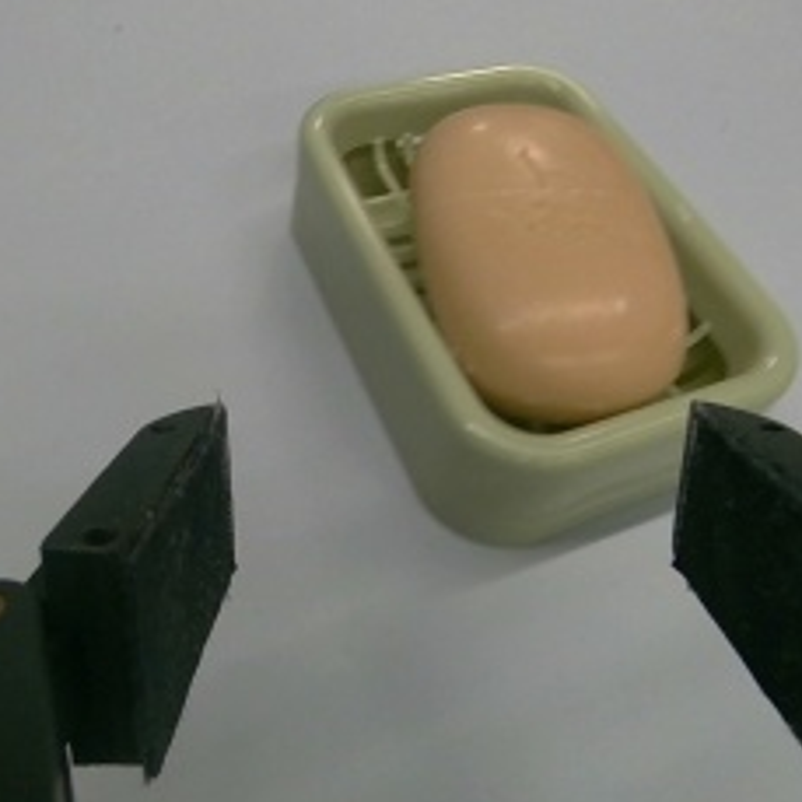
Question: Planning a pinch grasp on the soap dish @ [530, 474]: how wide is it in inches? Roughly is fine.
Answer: 3

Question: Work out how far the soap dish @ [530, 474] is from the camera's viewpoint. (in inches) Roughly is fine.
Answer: 6

